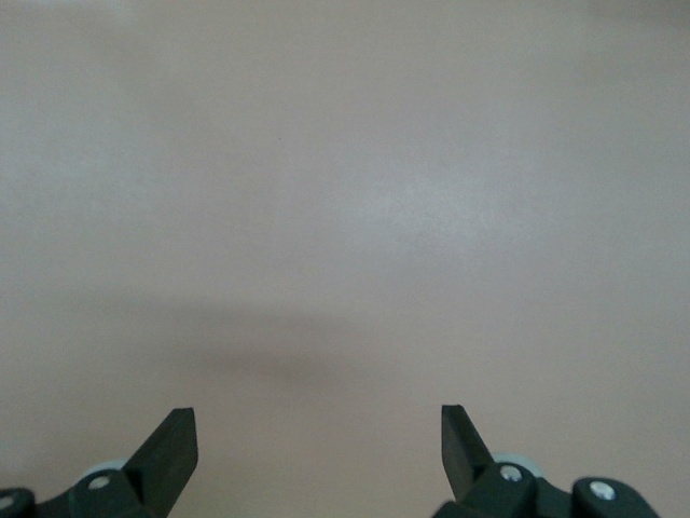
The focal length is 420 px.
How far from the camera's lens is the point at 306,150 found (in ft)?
2.089

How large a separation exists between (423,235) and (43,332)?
2.024 feet

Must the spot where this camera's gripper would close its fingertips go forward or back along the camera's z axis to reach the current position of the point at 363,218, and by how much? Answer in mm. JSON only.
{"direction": "forward", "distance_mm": 473}

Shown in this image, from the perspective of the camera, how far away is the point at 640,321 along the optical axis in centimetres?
62.8

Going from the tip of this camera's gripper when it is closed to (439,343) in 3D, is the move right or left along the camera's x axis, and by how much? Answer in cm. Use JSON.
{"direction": "right", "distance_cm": 15.1}

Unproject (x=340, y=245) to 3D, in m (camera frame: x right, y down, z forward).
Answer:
(-0.012, -0.023, 0.639)

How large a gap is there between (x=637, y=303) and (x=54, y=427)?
93.0 centimetres

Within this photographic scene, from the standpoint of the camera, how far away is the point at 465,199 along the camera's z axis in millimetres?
632

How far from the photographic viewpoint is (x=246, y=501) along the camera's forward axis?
0.653 metres

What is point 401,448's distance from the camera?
64.4 centimetres

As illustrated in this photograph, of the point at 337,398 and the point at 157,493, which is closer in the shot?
the point at 157,493

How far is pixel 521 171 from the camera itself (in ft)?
2.060

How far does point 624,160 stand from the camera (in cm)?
62.2

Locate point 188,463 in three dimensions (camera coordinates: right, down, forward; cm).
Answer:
(-5.5, 7.0, 14.3)

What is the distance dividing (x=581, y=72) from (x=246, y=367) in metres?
0.679

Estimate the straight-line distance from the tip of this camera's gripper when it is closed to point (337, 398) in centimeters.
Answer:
50.5

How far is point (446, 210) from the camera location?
2.076ft

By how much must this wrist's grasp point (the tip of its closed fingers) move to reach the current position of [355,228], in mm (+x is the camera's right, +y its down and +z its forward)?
(22, -109, 474)

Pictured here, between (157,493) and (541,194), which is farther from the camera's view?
(541,194)

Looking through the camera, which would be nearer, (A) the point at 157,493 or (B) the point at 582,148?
(A) the point at 157,493

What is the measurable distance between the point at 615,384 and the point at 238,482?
0.602m

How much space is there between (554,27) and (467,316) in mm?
455

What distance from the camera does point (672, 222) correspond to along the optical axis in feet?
2.041

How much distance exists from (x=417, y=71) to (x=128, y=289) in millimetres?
559

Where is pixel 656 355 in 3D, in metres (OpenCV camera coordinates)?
(0.469, 0.144, 0.628)
